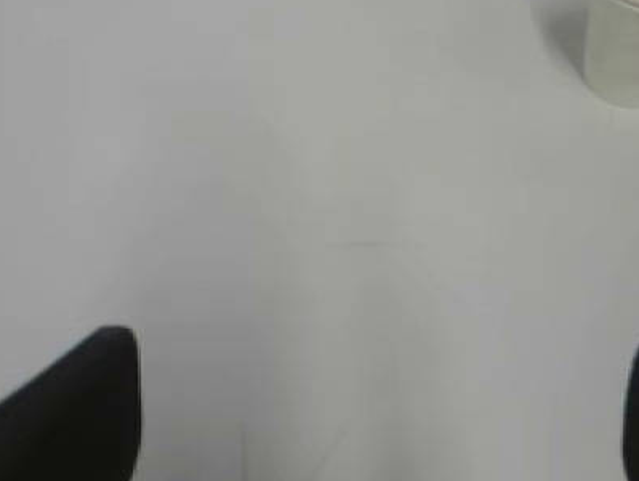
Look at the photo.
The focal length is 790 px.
* **the point at (223, 440) to the point at (362, 173) dist (millimetres):** 156
* **the point at (362, 173) depth from viewpoint (millimetres):** 431
* **Euclidean distance the point at (575, 15) to the point at (258, 308) (millimetres):** 280
* **the point at (300, 286)-the point at (52, 393) closer to camera:** point at (52, 393)
* **camera distance difference the point at (575, 15) vs the point at (223, 440) (millimetres):** 131
* **distance from camera to the point at (258, 308) (millimetres):** 391
* **the point at (300, 286) distance from the point at (52, 393) (millimetres):** 296
* **the point at (389, 135) depth (millimetres):** 445
